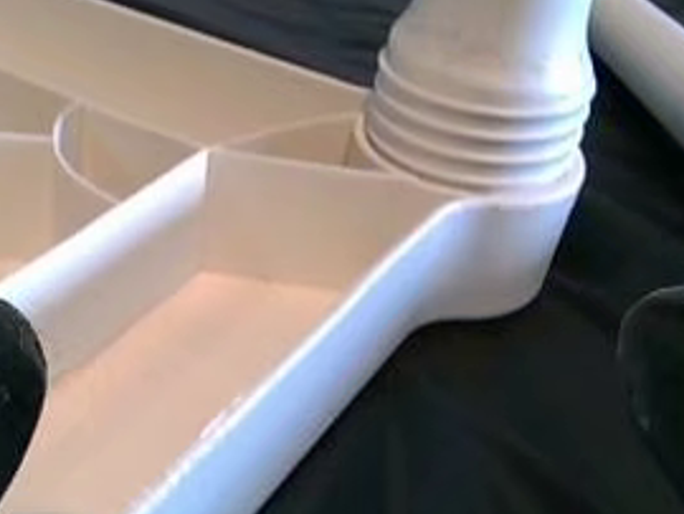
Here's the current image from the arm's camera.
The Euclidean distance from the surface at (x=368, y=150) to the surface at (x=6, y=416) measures 14.6 cm.
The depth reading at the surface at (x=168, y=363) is 18.8 cm.
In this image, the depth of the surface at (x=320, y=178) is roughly 21.1 cm.
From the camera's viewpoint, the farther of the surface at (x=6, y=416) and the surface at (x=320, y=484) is the surface at (x=320, y=484).
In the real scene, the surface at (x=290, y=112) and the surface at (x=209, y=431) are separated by 12.4 cm, point to point.
